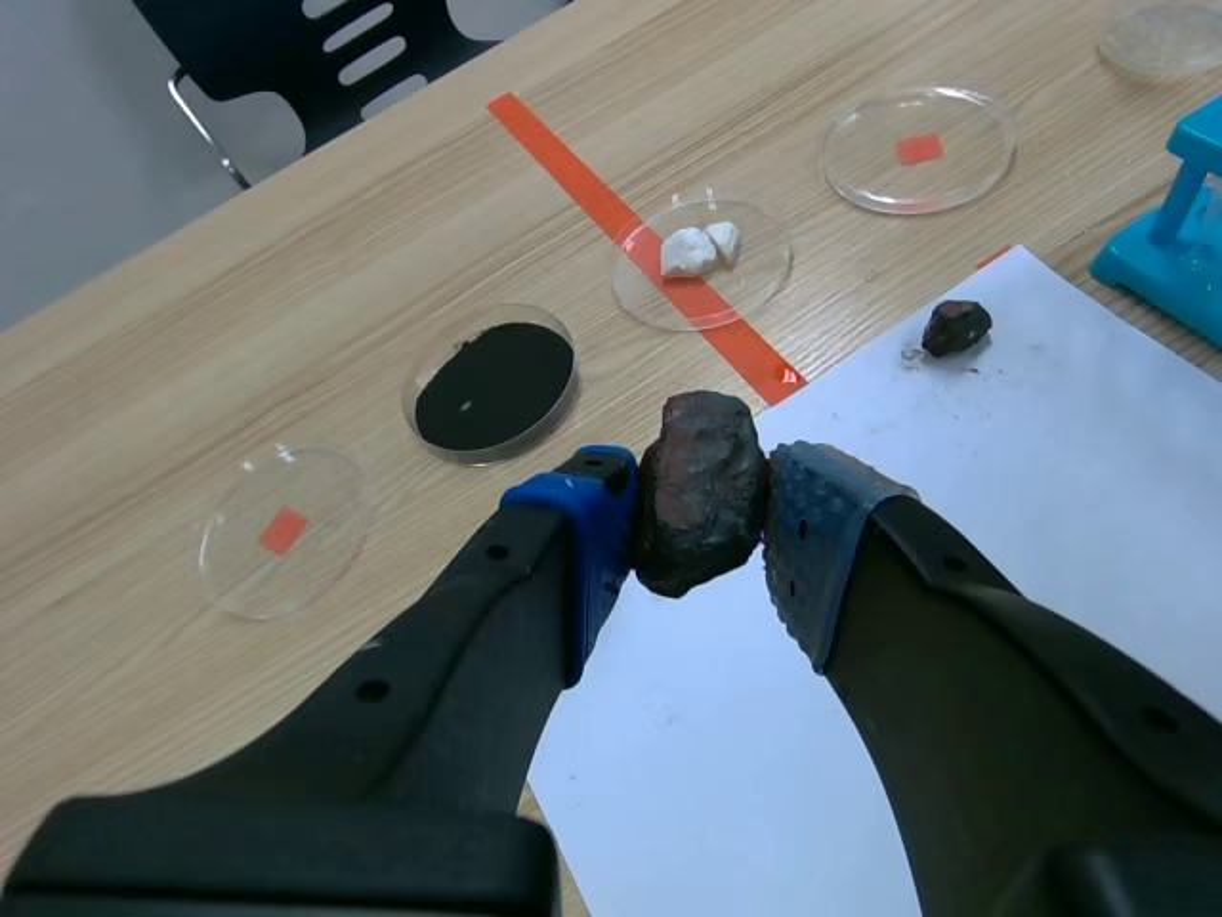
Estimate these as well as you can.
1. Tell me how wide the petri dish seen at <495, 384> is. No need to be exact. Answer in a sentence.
The width of the petri dish seen at <495, 384> is 9 cm.
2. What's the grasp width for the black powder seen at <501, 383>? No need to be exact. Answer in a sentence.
In reality, the black powder seen at <501, 383> is 8 cm wide.
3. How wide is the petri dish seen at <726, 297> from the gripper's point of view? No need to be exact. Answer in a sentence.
The petri dish seen at <726, 297> is roughly 9 cm across.
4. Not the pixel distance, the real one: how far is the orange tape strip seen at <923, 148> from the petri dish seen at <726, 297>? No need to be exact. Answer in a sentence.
Measured point to point, the orange tape strip seen at <923, 148> and the petri dish seen at <726, 297> are 13 cm apart.
